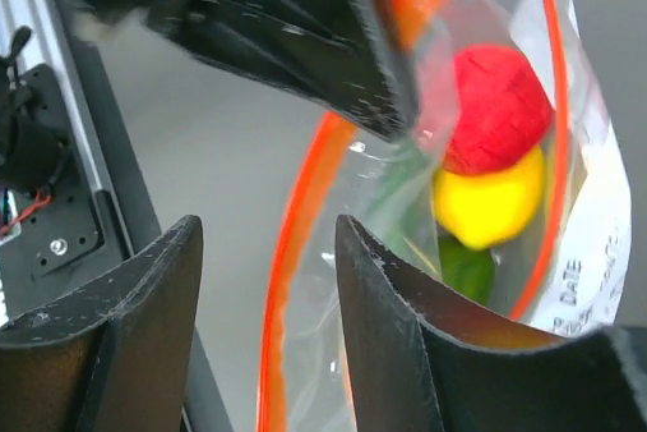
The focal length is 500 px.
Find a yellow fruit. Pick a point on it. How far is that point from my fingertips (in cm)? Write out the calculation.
Where the fingertips would meet: pixel (268, 225), depth ≈ 14.9 cm
Yellow fruit: pixel (483, 210), depth ≈ 29.4 cm
Ahead = object depth - fingertip depth = 29.4 - 14.9 = 14.5 cm
Right of the fingertips ≈ 12.3 cm
Down from the fingertips ≈ 1.1 cm
Total distance = √(ahead² + right² + down²) = √(14.5² + 12.3² + 1.1²) = 19.0 cm
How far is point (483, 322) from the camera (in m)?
0.074
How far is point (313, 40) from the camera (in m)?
0.141
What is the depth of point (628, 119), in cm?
33.2
